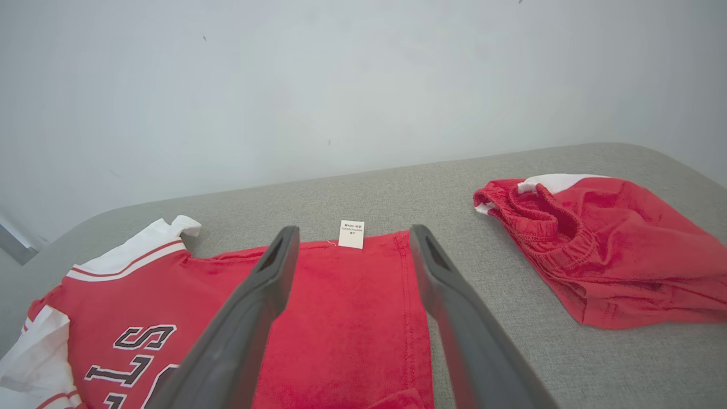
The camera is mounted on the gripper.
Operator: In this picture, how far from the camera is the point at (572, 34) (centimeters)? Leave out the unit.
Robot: 46.2
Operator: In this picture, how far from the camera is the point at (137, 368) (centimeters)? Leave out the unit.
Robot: 22.2
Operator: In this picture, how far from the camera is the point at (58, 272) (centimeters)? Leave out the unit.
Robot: 36.1
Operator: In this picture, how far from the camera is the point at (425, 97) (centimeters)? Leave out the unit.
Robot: 53.7
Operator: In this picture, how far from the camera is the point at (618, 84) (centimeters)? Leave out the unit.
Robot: 49.5
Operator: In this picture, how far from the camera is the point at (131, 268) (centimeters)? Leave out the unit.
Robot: 30.6
